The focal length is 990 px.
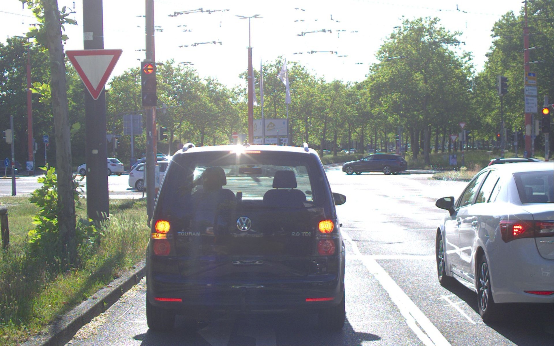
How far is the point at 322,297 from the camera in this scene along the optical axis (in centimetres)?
798

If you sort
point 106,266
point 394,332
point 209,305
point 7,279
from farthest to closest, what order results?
point 106,266 > point 7,279 > point 394,332 > point 209,305

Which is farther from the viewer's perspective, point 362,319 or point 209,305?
point 362,319

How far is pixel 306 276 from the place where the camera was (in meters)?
7.96

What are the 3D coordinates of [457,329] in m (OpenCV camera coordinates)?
(1.62, 1.42, 8.81)

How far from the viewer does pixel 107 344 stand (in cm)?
807

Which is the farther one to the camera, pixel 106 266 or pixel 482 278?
pixel 106 266

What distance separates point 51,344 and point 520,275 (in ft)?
12.7

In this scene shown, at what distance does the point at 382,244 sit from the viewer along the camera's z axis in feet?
57.2

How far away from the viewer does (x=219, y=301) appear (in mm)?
7964

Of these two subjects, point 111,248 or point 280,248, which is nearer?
point 280,248

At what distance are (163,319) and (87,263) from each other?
13.0ft

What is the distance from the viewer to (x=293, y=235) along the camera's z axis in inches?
314

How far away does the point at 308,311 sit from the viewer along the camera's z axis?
796cm

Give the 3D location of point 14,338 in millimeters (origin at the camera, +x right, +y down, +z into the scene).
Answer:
(-1962, 1265, 7436)

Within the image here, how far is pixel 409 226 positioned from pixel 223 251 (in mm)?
14488

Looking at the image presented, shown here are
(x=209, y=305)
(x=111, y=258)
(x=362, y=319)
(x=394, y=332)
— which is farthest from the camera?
(x=111, y=258)

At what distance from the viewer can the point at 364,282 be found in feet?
39.8

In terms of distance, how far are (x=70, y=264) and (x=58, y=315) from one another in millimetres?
3403

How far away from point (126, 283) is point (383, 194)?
29595mm

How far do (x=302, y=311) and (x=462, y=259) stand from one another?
3.24 metres

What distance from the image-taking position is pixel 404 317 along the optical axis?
9.43 m

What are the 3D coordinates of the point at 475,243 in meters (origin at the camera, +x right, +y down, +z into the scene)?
(1.99, 0.73, 9.82)
